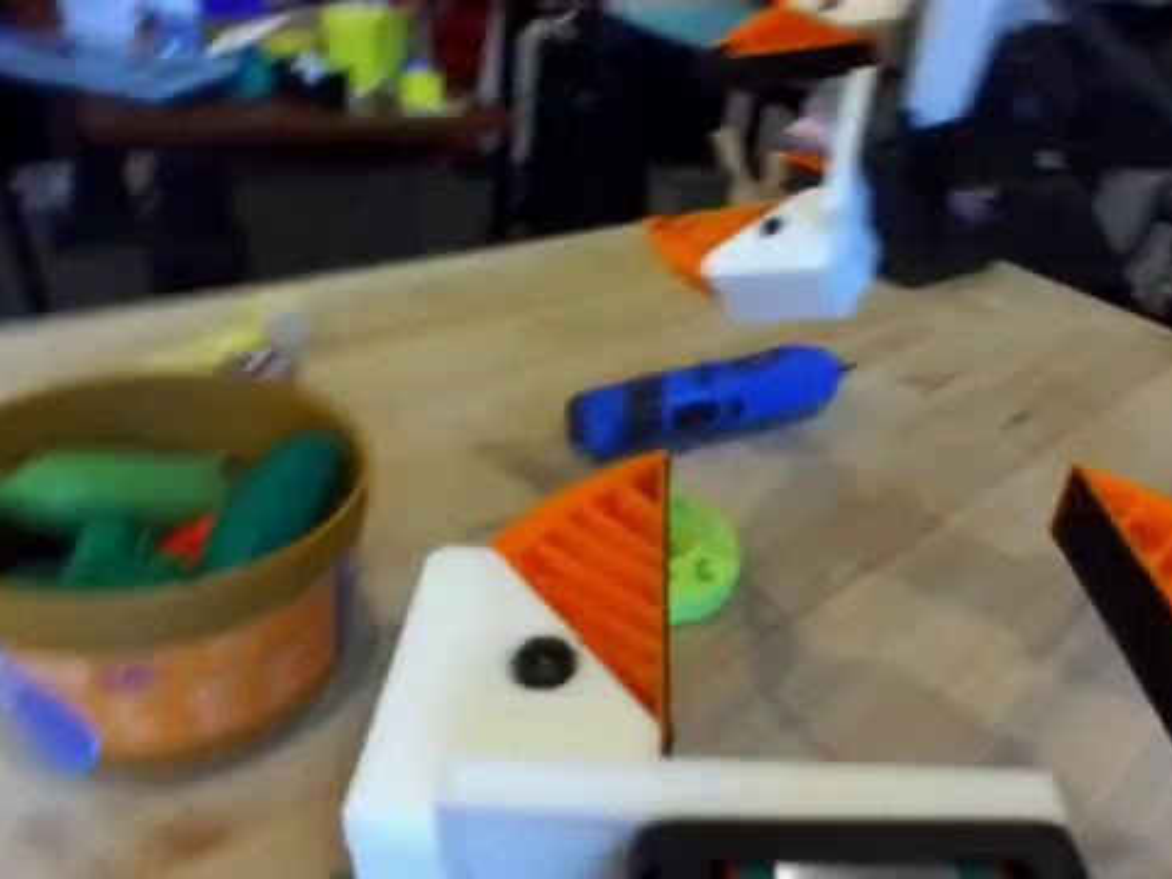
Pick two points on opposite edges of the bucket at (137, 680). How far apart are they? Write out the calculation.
Real size ≈ 14.6 cm
Edges: (131, 377), (131, 767)
Apparent size = 767 − 377 = 390 px
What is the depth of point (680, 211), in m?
2.566
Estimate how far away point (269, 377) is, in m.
0.492
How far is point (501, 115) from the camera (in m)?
1.632
